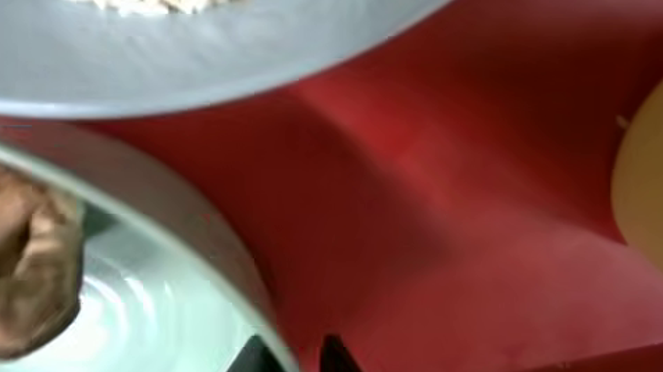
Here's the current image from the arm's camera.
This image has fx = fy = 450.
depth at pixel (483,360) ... 0.123m
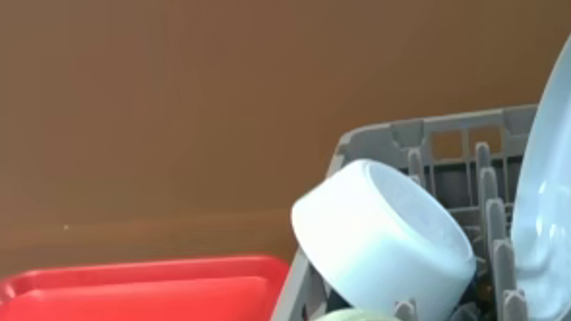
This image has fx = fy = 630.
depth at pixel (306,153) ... 0.645m
